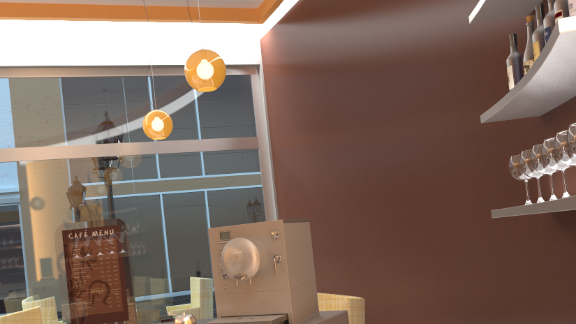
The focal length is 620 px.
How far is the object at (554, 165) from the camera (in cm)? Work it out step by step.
Edges: (542, 143), (569, 195)
Physical span: about 20.2 cm
Apparent span = sqrt((569 - 542)^2 + (195 - 143)^2) = 59 px
Distance = focal length * physical span / apparent span = 620 * 20.2 / 59 = 212.3 cm
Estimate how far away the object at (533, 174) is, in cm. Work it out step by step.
Edges: (522, 151), (544, 201)
Physical span: about 21.9 cm
Apparent span = sqrt((544 - 522)^2 + (201 - 151)^2) = 55 px
Distance = focal length * physical span / apparent span = 620 * 21.9 / 55 = 246.9 cm
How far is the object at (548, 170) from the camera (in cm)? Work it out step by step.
Edges: (533, 146), (556, 198)
Physical span: about 21.6 cm
Apparent span = sqrt((556 - 533)^2 + (198 - 146)^2) = 57 px
Distance = focal length * physical span / apparent span = 620 * 21.6 / 57 = 234.9 cm
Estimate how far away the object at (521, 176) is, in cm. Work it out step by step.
Edges: (513, 155), (531, 204)
Physical span: about 22.1 cm
Apparent span = sqrt((531 - 513)^2 + (204 - 155)^2) = 52 px
Distance = focal length * physical span / apparent span = 620 * 22.1 / 52 = 263.5 cm
